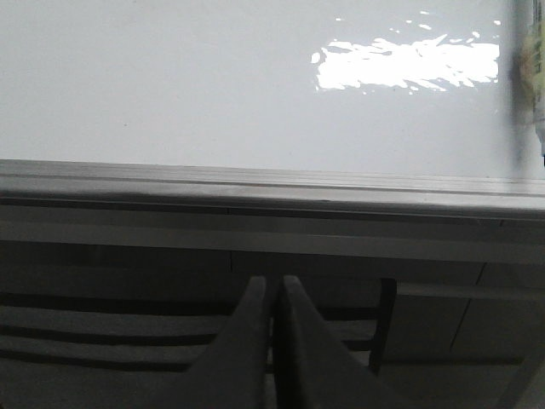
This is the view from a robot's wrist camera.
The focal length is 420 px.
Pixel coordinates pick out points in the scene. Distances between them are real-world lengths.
What distance is there between the point at column 155, row 71 and the point at column 328, row 37?
0.107 m

The point at column 106, row 146 farther than the point at column 203, row 387 by?
0.184 m

How far back from the lens is the point at column 155, row 71?
0.256 m

How far does the point at column 238, row 128 sit from the point at column 106, row 146?
0.079 m

distance camera the point at column 292, row 192
0.235 m

Has the point at column 2, row 158 got more than 0.4 m of space between it and the camera? Write 1 for yes and 0 for no.
0

